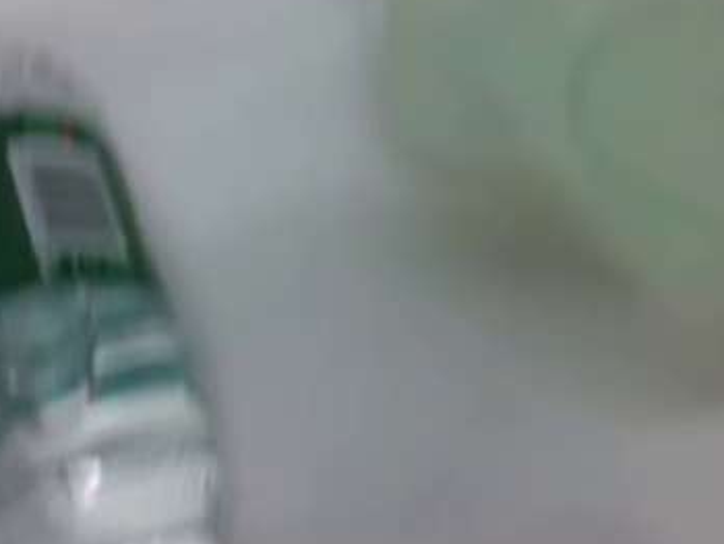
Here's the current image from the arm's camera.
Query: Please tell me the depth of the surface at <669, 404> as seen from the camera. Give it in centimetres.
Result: roughly 30.9 cm
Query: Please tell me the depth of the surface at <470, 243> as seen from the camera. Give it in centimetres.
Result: roughly 34.0 cm
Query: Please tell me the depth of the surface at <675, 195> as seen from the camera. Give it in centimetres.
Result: roughly 34.5 cm
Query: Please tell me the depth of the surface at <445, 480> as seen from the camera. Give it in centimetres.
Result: roughly 29.9 cm
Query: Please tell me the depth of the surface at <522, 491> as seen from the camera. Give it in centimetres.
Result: roughly 29.7 cm
